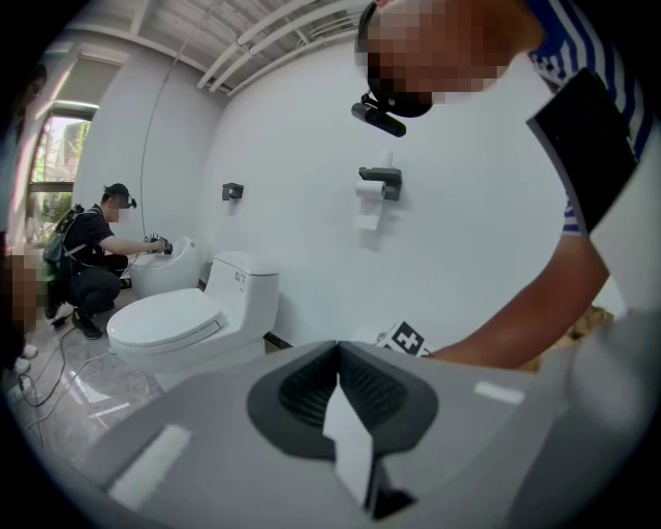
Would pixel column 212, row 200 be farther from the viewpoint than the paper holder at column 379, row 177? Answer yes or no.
yes
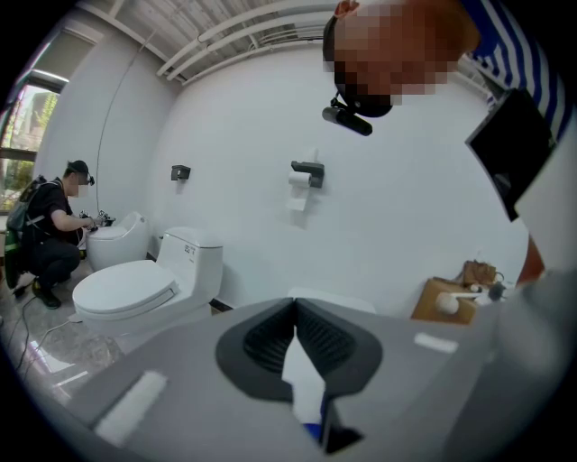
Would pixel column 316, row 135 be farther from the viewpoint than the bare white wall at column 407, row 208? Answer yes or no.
yes
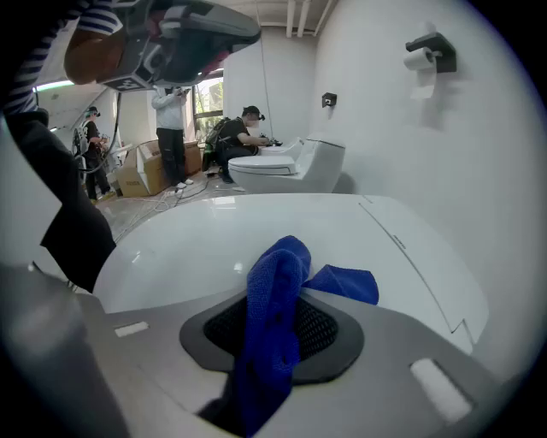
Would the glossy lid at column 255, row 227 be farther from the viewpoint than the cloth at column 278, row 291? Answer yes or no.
yes
